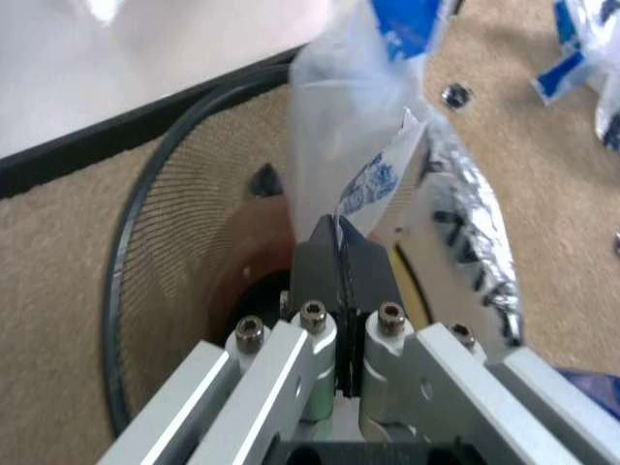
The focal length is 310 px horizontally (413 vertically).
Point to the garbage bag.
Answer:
[358, 145]

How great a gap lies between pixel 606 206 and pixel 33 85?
83.9 centimetres

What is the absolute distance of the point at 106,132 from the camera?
1.426 feet

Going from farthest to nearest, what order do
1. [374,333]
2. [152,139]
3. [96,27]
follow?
[152,139]
[96,27]
[374,333]

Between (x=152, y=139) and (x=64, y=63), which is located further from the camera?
(x=152, y=139)

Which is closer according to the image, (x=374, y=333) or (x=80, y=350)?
(x=374, y=333)

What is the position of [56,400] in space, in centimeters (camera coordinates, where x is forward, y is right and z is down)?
(36.8, -29.6, 14.8)

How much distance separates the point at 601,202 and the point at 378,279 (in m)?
0.63

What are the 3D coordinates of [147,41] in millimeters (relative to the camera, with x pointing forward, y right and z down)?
(383, -196, -177)

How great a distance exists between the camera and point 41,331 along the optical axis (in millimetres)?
387

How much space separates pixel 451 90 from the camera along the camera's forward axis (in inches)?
22.98

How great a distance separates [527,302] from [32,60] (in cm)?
66.4

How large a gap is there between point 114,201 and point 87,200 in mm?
36

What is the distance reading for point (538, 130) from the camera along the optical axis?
574mm

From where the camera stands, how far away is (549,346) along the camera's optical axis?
43.2cm

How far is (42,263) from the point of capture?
40.7 cm

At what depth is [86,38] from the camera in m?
0.35

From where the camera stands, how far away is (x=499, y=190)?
1.700 feet
